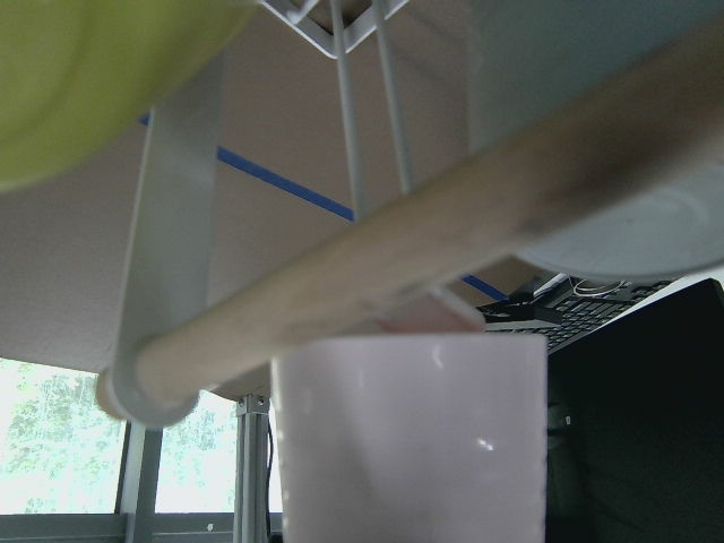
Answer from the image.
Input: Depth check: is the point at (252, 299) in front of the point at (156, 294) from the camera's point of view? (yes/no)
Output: Yes
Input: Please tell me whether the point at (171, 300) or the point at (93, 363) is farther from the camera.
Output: It's the point at (93, 363).
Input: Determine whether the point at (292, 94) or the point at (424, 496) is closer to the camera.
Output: It looks like the point at (424, 496) is nearer.
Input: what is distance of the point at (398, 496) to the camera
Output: Roughly 3.8 inches from the viewpoint.
